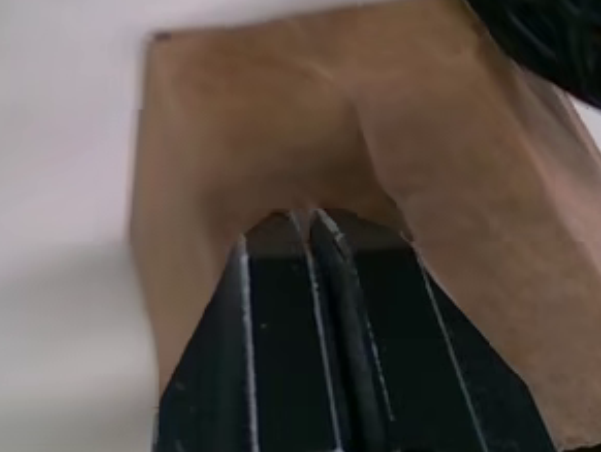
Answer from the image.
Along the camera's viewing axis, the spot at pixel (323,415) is 6 cm out.
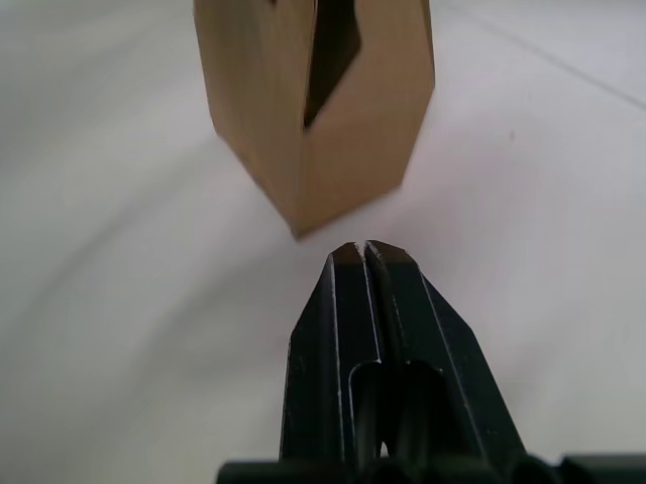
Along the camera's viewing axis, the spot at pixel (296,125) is 13 cm out.
